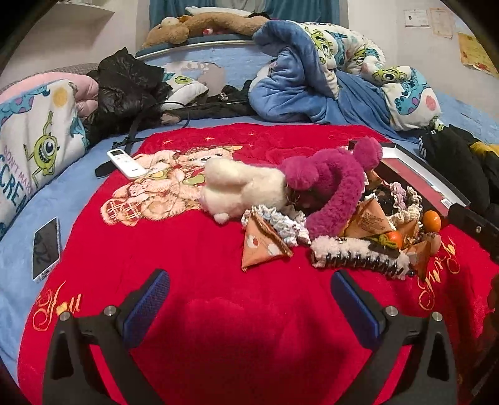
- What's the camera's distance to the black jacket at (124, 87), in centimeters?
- Approx. 57.0 centimeters.
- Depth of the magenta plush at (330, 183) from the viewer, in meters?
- Approx. 0.197 meters.
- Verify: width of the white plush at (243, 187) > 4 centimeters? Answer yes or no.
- Yes.
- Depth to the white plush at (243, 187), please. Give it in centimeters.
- Approx. 20.1 centimeters.
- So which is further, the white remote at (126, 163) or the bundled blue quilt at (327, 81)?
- The bundled blue quilt.
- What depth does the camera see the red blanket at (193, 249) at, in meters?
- Approx. 0.202 meters.
